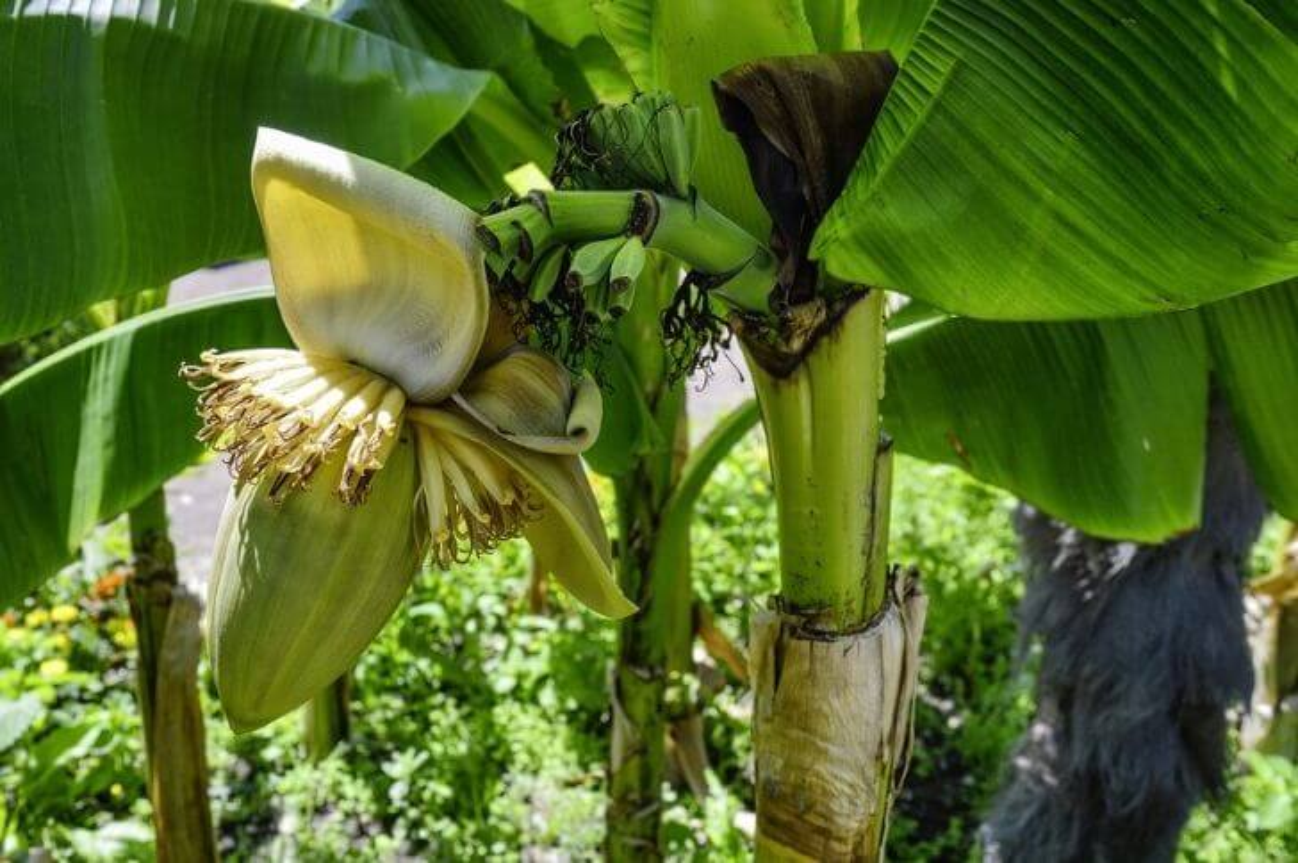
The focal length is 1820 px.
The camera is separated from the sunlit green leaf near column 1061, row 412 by 4.7 ft.
